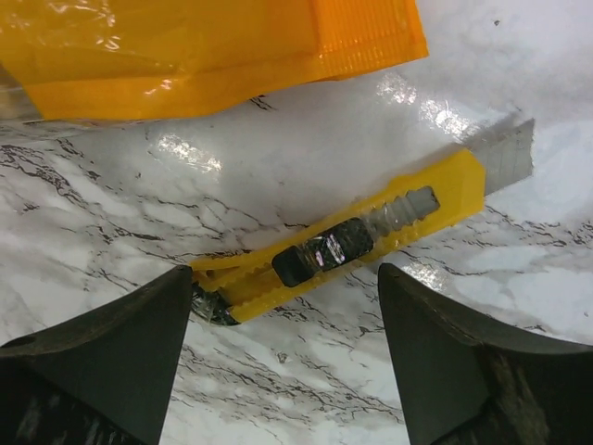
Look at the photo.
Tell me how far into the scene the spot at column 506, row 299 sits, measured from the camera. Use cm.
15.5 centimeters.

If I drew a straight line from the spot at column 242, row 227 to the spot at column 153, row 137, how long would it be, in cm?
4.9 centimeters.

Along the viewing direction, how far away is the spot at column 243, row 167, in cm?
14.1 centimeters.

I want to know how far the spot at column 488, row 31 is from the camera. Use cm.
11.5 centimeters.

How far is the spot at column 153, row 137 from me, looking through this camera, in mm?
139 millimeters.

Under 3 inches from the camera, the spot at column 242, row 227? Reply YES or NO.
NO.

